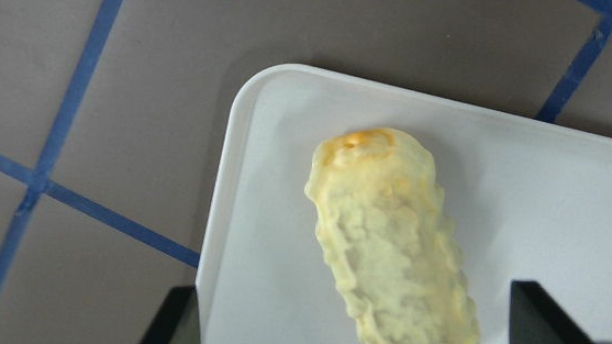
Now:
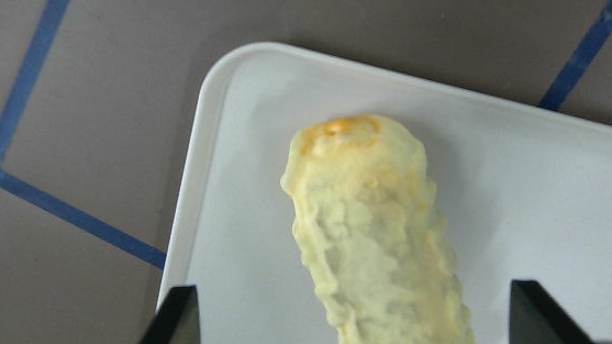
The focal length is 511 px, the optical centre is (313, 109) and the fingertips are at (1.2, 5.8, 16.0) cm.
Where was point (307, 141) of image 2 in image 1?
[328, 153]
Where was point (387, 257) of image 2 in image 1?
[401, 256]
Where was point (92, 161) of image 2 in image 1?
[133, 171]
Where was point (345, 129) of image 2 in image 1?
[362, 142]
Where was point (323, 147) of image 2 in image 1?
[343, 159]
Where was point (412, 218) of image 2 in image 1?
[423, 221]
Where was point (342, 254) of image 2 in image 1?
[360, 254]
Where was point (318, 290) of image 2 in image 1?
[338, 286]
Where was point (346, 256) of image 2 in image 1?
[364, 256]
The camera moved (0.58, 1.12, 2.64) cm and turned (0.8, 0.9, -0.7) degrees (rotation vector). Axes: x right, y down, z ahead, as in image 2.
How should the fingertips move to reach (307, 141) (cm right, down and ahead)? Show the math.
Same point in image 1: (328, 153)
Lens distortion: small
With the camera's turn undone = (328, 153) rotated by (-0.8, -0.9, 0.7) degrees = (319, 160)
Shift in y = 160 − 141 = 19 px
Pixels from centre = 160 − 109 = 51 px
Depth = (focal length × move down − pixels from centre × move ahead) ÷ shift = (511 × 1.12 − 51 × 2.64) ÷ 19 = (572.32 − 134.64) ÷ 19 = 437.68 ÷ 19 = 23.0 cm
Right of the camera = (x − centre x) × depth ÷ focal length = (307 − 313) × 23.0 ÷ 511 = -0.3 cm
Down from the camera = (y − centre y) × depth ÷ focal length = (141 − 109) × 23.0 ÷ 511 = 1.4 cm
Offset = (right, down, depth) − fingertips = (-0.3, 1.4, 23.0) − (1.2, 5.8, 16.0) = (-1.5, -4.4, 7.0) cm
Between the fingers? no
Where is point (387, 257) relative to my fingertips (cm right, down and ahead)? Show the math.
Same point in image 1: (401, 256)
Lens distortion: small
With the camera's turn undone = (401, 256) rotated by (-0.8, -0.9, 0.7) degrees = (391, 264)
Shift in y = 264 − 257 = 7 px, too small to triangulate
Depth ≈ 22.4 cm
Right of the camera = (x − centre x) × depth ÷ focal length = (387 − 313) × 22.4 ÷ 511 = 3.2 cm
Down from the camera = (y − centre y) × depth ÷ focal length = (257 − 109) × 22.4 ÷ 511 = 6.5 cm
Offset = (right, down, depth) − fingertips = (3.2, 6.5, 22.4) − (1.2, 5.8, 16.0) = (2.0, 0.7, 6.4) cm
Between the fingers? no
